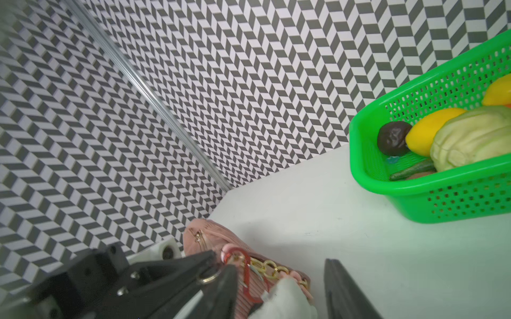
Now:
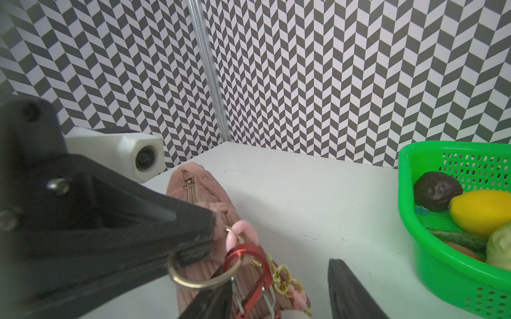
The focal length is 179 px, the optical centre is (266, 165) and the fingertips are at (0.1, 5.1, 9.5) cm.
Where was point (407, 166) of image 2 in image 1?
[356, 135]
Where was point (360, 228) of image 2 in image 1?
[350, 202]
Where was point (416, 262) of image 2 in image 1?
[397, 205]
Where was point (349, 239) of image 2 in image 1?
[344, 216]
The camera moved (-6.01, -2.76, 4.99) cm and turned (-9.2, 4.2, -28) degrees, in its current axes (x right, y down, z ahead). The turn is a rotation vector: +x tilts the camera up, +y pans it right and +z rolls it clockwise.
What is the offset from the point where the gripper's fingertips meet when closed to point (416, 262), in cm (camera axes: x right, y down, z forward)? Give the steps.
Match in image 1: (397, 205)
Lens distortion: small
Corrected for the turn = (397, 205) rotated by (9.2, -4.2, 28) degrees = (349, 224)
Parallax in x = 349 - 416 = -67 px
Pixels from centre = 349 - 266 = 83 px
Depth = (focal length * move right - pixels from centre * move ahead) / parallax = (179 * (-6.01) - 83 * 4.99) / (-67) = (-1075.79 - 414.17) / (-67) = -1489.96 / (-67) = 22.2 cm
Right of the camera ~ 18.6 cm
Down from the camera ~ 11.2 cm
From the fingertips = (right, down, depth) - fingertips = (18.6, 11.2, 22.2) - (0.1, 5.1, 9.5) = (18.5, 6.1, 12.7) cm
Between the fingers? no
